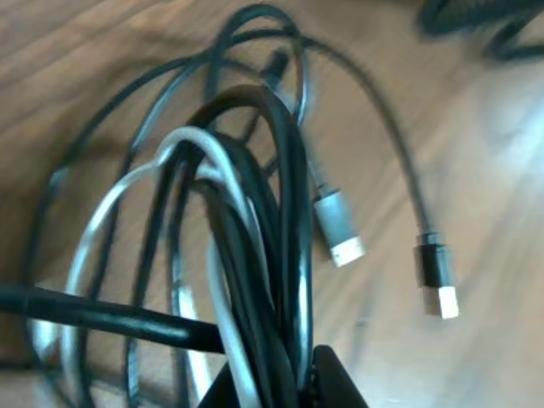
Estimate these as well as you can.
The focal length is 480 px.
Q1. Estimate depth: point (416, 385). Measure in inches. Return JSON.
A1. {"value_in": 10.2}

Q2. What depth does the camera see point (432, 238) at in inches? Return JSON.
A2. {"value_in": 11.4}

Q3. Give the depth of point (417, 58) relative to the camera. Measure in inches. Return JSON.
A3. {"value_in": 13.0}

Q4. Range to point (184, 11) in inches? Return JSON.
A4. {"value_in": 10.8}

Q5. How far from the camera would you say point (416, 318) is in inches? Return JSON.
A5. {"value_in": 10.7}

